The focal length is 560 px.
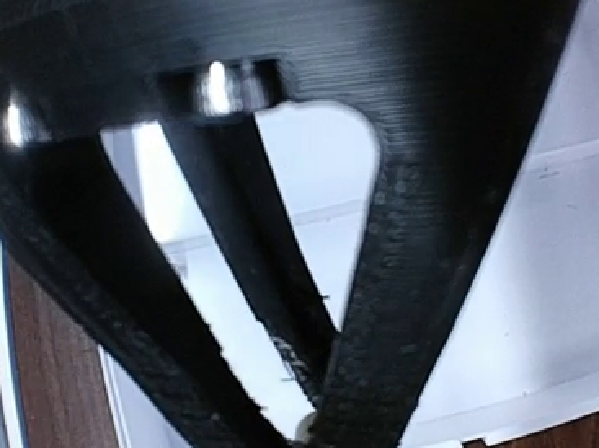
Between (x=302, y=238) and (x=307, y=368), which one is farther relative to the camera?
(x=302, y=238)

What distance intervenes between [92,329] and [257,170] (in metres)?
0.041

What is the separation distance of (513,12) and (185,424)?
6.0 centimetres

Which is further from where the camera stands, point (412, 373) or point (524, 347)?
point (524, 347)

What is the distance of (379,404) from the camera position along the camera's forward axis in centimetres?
5.7

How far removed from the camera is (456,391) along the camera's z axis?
0.751ft

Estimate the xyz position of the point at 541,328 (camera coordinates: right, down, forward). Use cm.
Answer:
(10.6, 4.7, 22.7)

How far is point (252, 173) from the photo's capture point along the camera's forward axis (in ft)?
0.301

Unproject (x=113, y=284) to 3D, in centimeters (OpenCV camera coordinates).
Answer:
(-2.1, 0.7, 5.9)

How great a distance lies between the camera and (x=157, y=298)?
0.209 ft

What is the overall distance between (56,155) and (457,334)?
8.15 inches

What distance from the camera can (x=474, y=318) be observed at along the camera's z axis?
0.759ft

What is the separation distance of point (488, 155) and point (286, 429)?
0.728 feet

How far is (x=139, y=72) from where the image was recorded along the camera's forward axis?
4.0cm

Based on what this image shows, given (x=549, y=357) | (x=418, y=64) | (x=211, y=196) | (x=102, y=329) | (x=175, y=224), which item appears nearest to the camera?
(x=418, y=64)

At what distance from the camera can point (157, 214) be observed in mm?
255

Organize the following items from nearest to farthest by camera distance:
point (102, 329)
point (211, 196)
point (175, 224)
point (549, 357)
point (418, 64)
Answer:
point (418, 64), point (102, 329), point (211, 196), point (549, 357), point (175, 224)

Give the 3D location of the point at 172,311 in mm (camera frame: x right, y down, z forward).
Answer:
(-15, 11, 65)

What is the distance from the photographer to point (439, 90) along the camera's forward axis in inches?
1.38

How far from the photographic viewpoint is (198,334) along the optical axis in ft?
0.220

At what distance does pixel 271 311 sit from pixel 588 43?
0.229m

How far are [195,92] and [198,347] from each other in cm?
3.6

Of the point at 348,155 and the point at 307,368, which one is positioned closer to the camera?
the point at 307,368
